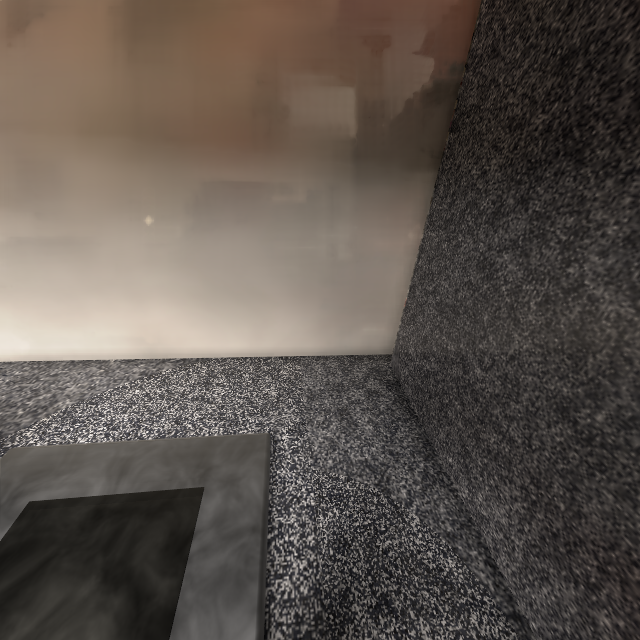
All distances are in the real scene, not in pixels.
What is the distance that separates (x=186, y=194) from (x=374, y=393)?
0.59 meters

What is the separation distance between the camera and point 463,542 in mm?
403

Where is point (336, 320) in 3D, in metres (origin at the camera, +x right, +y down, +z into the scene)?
(0.043, 0.001, 0.716)

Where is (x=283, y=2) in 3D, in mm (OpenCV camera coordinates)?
(-56, -483, 416)

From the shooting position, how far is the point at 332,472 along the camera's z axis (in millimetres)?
480

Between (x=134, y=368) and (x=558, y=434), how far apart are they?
2.628 feet

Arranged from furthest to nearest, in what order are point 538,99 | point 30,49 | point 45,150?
point 45,150
point 30,49
point 538,99

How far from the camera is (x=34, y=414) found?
21.19 inches

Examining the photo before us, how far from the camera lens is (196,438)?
1.648 feet

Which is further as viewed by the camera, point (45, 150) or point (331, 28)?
point (45, 150)

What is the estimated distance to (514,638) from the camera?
0.32 metres

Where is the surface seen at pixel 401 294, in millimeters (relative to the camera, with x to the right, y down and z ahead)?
(209, -65, 700)

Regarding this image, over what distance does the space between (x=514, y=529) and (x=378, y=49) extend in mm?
731

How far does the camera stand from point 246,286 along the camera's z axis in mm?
638

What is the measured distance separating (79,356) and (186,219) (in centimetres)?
45.7

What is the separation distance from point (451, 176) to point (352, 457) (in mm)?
522

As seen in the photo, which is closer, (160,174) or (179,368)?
(160,174)

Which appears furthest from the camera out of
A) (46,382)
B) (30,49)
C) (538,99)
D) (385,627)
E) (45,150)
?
(46,382)

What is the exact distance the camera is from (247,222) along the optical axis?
0.57 meters

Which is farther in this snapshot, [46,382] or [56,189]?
[46,382]

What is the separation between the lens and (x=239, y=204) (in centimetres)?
54.9

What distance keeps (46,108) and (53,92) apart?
2.8cm

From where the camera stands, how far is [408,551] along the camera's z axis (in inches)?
15.31
